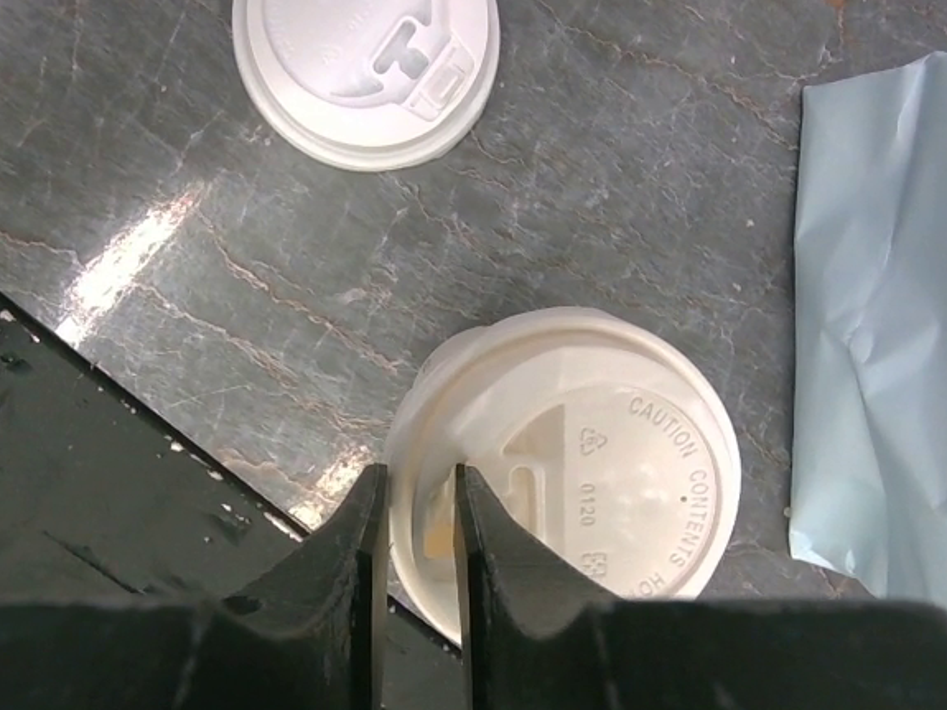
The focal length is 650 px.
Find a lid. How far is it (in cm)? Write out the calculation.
Pixel: (374, 83)
Edges: (244, 82), (491, 82)
Size in pixels = 491 - 244 = 247 px
True size ≈ 8.4 cm
Depth = focal length × true size / size in pixels = 650 × 8.4 / 247 = 22.1 cm
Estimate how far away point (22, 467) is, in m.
0.243
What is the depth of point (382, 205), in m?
0.242
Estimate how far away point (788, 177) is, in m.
0.262
